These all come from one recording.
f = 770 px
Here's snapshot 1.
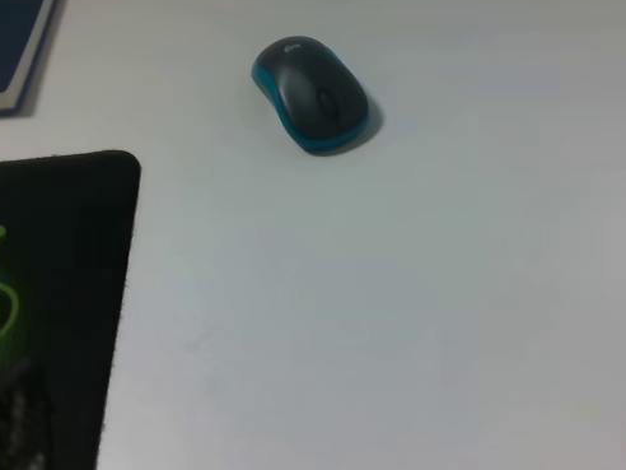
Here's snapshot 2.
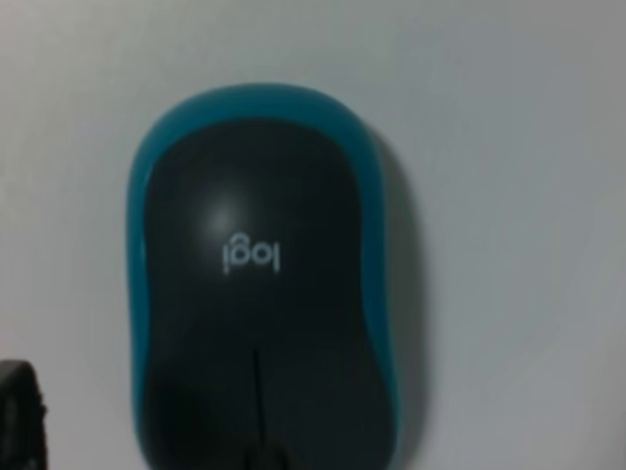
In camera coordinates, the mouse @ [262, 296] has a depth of fourteen centimetres.
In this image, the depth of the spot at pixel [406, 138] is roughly eighteen centimetres.
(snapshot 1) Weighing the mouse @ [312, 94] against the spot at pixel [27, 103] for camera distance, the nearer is the mouse @ [312, 94].
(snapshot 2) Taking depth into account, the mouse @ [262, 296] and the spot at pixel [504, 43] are eight centimetres apart.
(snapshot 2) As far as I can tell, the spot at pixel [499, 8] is eighteen centimetres from the camera.
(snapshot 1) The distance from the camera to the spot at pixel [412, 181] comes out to forty-eight centimetres.
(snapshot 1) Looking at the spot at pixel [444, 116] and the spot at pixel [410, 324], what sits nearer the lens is the spot at pixel [410, 324].
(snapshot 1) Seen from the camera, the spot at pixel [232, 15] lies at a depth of sixty-one centimetres.
